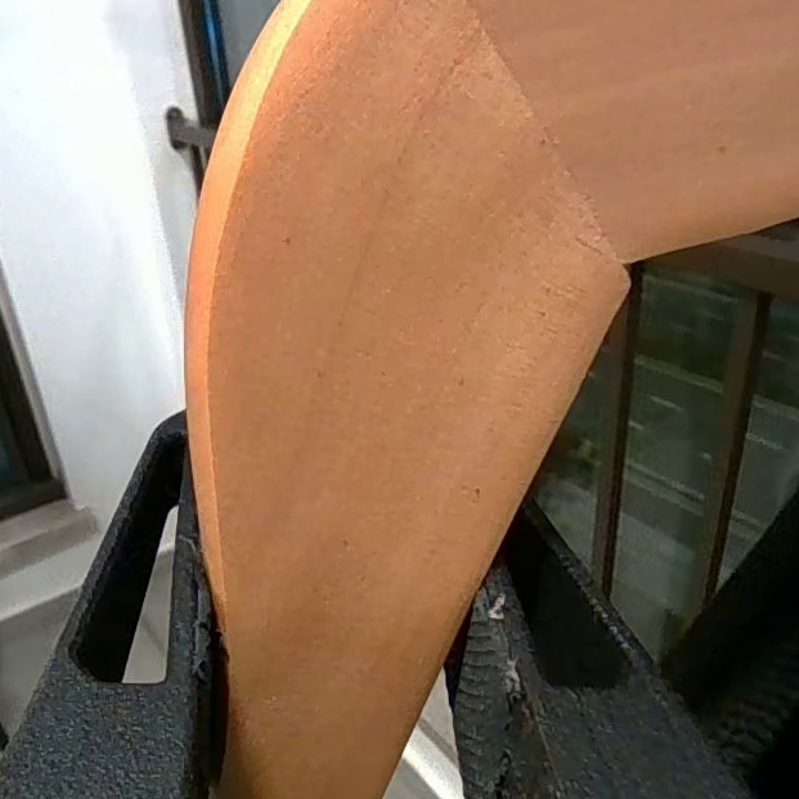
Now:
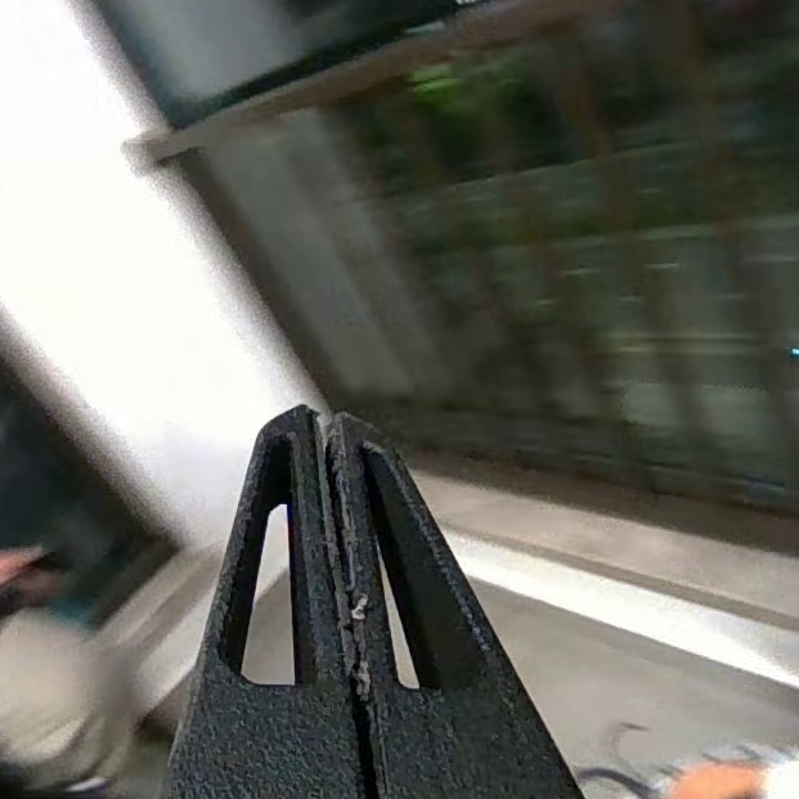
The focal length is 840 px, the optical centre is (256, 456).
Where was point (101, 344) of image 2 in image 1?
[65, 280]
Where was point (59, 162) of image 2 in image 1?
[96, 95]
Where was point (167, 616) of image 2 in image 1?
[22, 555]
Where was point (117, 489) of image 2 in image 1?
[27, 418]
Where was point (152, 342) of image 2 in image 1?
[116, 300]
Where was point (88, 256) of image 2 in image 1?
[87, 195]
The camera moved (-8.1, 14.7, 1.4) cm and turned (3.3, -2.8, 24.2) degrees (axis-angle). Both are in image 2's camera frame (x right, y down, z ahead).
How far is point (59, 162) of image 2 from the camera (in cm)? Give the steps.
Match in image 1: (96, 95)
Lens distortion: small
With the camera's turn undone = (96, 95) rotated by (-3.3, 2.8, -24.2) degrees = (20, 238)
Disparity in y = 238 - 162 = 76 px
Pixels from centre = 238 - 456 = -218 px
Depth = (focal length * move down - pixels from centre * move ahead) / disparity = (840 * 14.7 - (-218) * 1.4) / 76 = (12348 - (-305.2)) / 76 = 12653.2 / 76 = 166.5 cm
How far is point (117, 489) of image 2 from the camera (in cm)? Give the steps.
Match in image 1: (27, 418)
Lens distortion: small
With the camera's turn undone = (27, 418) rotated by (-3.3, 2.8, -24.2) degrees = (83, 553)
Disparity in y = 553 - 489 = 64 px
Pixels from centre = 553 - 456 = 97 px
Depth = (focal length * move down - pixels from centre * move ahead) / disparity = (840 * 14.7 - 97 * 1.4) / 64 = (12348 - 135.8) / 64 = 12212.2 / 64 = 190.8 cm
